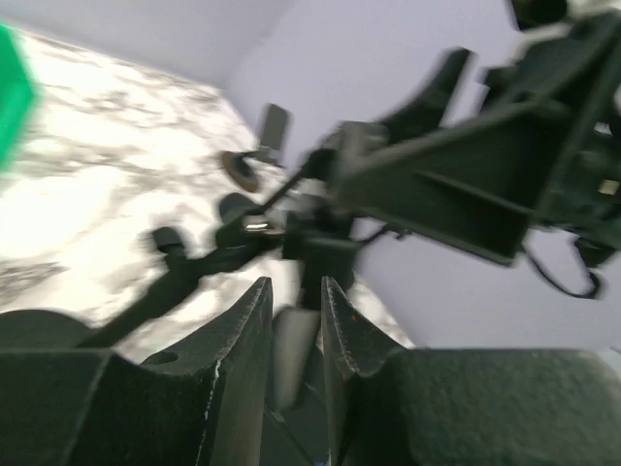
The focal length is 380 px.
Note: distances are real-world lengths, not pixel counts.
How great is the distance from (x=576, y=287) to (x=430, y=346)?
30.2 cm

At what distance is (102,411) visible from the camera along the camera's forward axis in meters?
0.04

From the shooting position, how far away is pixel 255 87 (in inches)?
33.95

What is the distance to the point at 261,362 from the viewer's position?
116mm

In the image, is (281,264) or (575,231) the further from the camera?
(281,264)

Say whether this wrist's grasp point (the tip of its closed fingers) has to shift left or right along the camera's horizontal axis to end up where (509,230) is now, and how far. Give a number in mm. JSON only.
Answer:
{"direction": "right", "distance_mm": 88}

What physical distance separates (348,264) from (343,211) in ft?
0.08

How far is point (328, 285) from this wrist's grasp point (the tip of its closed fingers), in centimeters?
2.1

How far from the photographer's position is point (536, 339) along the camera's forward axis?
74.3 cm

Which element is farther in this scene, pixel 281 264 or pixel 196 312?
pixel 281 264

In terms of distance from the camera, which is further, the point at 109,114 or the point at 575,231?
the point at 109,114

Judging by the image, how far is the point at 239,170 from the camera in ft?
2.19

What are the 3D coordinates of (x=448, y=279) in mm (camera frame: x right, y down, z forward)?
(279, 85, 783)

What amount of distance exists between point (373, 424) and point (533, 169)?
0.14 meters

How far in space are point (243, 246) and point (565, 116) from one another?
14.9cm

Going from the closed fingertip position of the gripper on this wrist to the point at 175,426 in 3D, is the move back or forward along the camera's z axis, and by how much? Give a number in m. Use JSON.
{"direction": "back", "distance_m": 0.094}

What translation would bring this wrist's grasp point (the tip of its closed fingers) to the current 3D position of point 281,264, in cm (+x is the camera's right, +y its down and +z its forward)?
(-4.3, 2.3, 44.9)

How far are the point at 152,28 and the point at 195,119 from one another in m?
0.15

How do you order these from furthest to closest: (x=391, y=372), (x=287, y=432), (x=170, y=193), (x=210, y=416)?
1. (x=170, y=193)
2. (x=287, y=432)
3. (x=210, y=416)
4. (x=391, y=372)

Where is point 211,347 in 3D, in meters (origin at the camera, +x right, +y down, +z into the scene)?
(-0.022, 0.023, 0.081)

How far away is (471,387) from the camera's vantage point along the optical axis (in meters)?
0.03

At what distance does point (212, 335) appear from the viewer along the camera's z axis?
8.9 cm

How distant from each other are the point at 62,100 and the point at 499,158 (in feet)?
1.62

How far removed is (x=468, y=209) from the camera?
15.7 centimetres

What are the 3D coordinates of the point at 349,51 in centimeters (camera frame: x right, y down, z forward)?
(7.4, -38.1, 77.5)

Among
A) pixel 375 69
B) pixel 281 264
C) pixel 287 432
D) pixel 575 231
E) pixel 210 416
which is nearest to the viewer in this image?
pixel 210 416

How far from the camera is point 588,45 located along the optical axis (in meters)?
0.14
